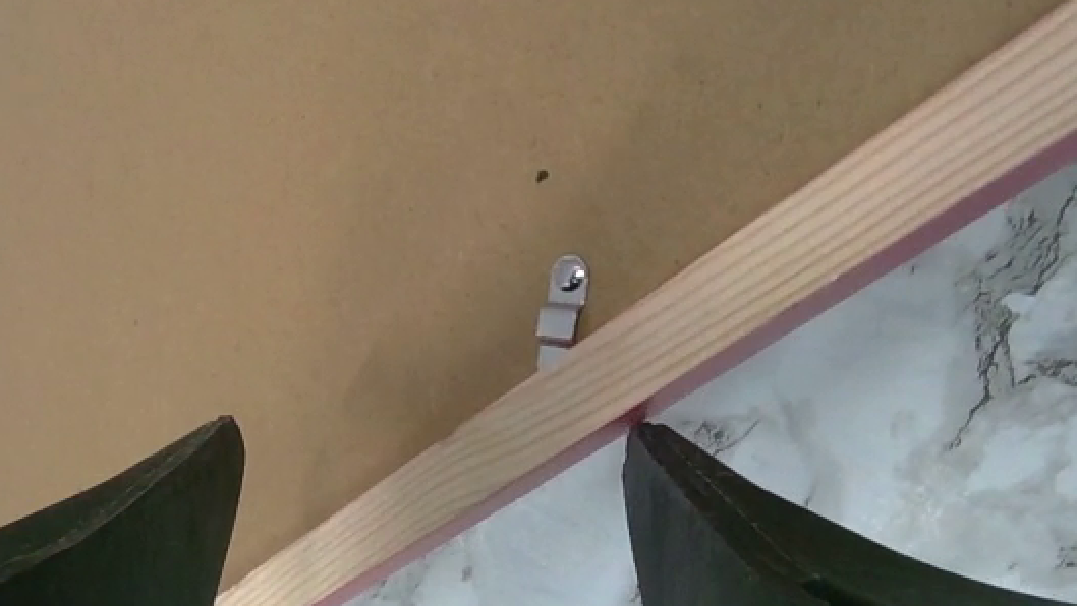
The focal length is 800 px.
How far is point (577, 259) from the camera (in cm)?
15.3
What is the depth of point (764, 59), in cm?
13.4
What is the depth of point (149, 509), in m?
0.105
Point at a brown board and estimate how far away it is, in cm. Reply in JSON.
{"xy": [247, 133], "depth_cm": 21.3}
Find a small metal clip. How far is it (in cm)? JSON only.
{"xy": [569, 283], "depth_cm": 15.3}
